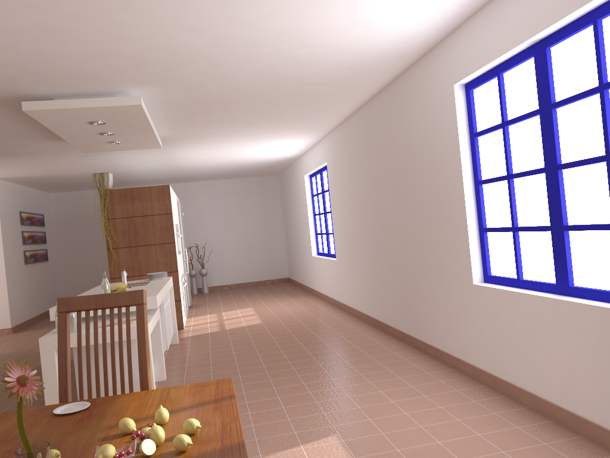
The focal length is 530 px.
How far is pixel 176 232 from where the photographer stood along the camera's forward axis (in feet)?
25.4

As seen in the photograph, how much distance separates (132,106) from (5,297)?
5700 millimetres

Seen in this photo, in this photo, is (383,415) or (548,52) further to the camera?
(383,415)

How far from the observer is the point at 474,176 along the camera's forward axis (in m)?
3.79

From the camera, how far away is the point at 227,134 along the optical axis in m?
6.69

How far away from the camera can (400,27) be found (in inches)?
139

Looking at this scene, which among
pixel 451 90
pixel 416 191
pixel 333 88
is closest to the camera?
pixel 451 90

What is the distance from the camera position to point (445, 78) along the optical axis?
3899mm

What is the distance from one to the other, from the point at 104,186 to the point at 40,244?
4.16 m

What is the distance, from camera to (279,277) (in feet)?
40.3

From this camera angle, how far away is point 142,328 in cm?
199

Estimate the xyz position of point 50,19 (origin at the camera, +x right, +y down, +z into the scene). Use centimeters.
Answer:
(-139, -114, 288)

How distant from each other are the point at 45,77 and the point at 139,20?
1.25 metres

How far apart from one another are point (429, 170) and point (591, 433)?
2.26 meters

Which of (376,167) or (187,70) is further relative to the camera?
(376,167)

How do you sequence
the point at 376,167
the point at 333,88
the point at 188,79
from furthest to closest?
the point at 376,167 > the point at 333,88 > the point at 188,79

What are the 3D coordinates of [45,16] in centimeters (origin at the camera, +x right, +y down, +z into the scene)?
(-139, -114, 283)

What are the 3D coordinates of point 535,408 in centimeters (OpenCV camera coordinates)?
(138, 107, 317)

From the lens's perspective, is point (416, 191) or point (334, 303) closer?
point (416, 191)

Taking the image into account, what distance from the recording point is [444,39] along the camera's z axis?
3.85m

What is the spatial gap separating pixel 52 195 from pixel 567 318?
36.2 ft

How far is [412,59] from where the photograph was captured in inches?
169

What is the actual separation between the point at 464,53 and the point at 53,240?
33.3 ft
